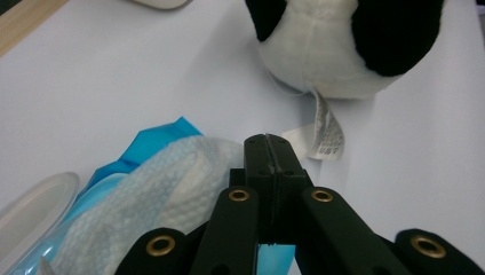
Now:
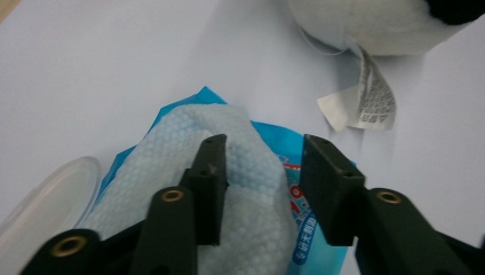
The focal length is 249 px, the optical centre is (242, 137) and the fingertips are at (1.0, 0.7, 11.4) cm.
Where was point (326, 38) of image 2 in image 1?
[290, 82]
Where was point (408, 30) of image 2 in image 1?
[352, 78]
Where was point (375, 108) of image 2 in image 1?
[330, 141]
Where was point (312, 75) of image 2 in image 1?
[279, 112]
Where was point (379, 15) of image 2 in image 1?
[328, 65]
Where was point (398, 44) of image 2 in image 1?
[346, 89]
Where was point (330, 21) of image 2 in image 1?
[290, 68]
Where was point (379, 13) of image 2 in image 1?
[328, 64]
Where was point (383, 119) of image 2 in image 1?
[335, 151]
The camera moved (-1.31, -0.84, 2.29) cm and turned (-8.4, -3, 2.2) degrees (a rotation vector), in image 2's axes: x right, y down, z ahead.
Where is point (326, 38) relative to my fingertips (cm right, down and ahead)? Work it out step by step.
In image 1: (290, 82)
Lens distortion: small
Corrected for the turn = (290, 82) rotated by (8.4, 3, -2.2) degrees = (303, 39)
Parallax in x = 303 − 326 = -23 px
Pixels from centre = 303 − 242 = 61 px
Depth = (focal length × move right − pixels from centre × move ahead) / parallax = (249 × (-1.31) − 61 × 2.29) / (-23) = (-326.19 − 139.69) / (-23) = -465.88 / (-23) = 20.3 cm
Right of the camera = (x − centre x) × depth / focal length = (326 − 242) × 20.3 / 249 = 6.8 cm
Down from the camera = (y − centre y) × depth / focal length = (38 − 137) × 20.3 / 249 = -8.1 cm
Offset = (right, down, depth) − fingertips = (6.8, -8.1, 20.3) − (1.0, 0.7, 11.4) = (5.8, -8.8, 8.9) cm
Between the fingers? no
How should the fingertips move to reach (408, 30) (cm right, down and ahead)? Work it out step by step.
In image 1: (352, 78)
Lens distortion: small
Corrected for the turn = (352, 78) rotated by (8.4, 3, -2.2) degrees = (371, 31)
Parallax in x = 371 − 408 = -37 px
Pixels from centre = 371 − 242 = 129 px
Depth = (focal length × move right − pixels from centre × move ahead) / parallax = (249 × (-1.31) − 129 × 2.29) / (-37) = (-326.19 − 295.41) / (-37) = -621.6 / (-37) = 16.8 cm
Right of the camera = (x − centre x) × depth / focal length = (408 − 242) × 16.8 / 249 = 11.2 cm
Down from the camera = (y − centre y) × depth / focal length = (30 − 137) × 16.8 / 249 = -7.2 cm
Offset = (right, down, depth) − fingertips = (11.2, -7.2, 16.8) − (1.0, 0.7, 11.4) = (10.2, -7.9, 5.4) cm
Between the fingers? no
